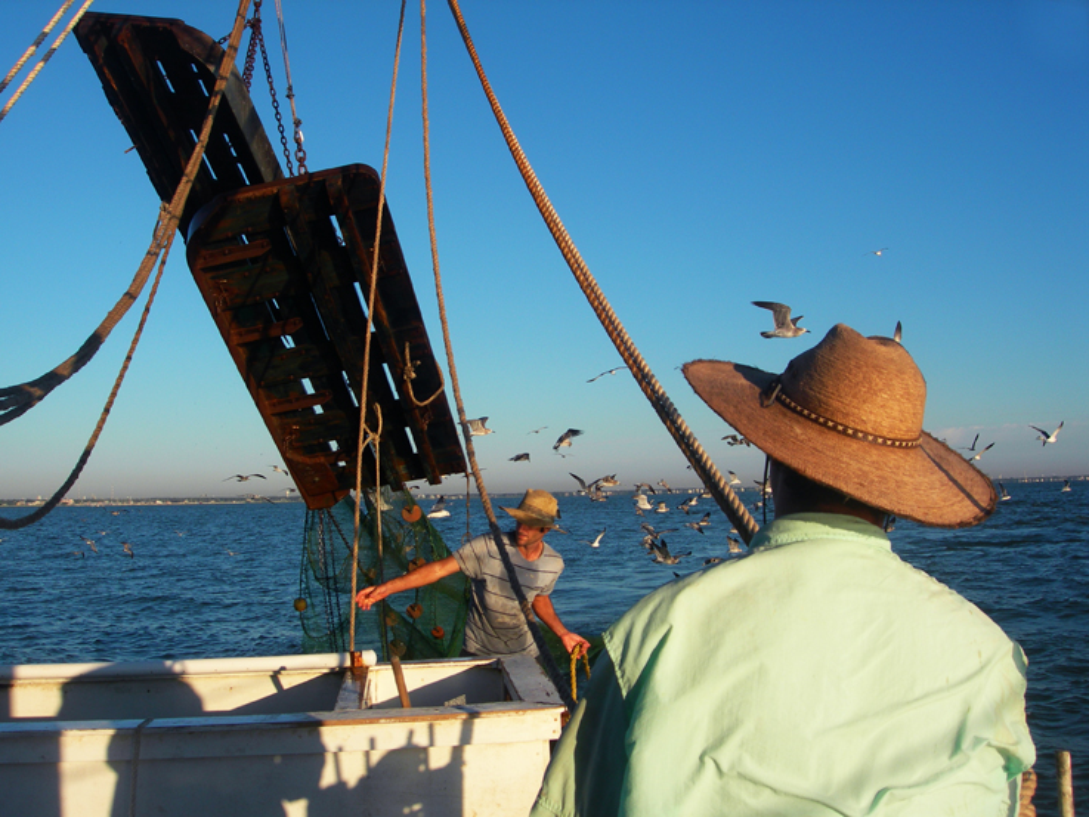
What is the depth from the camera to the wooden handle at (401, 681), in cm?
353.1
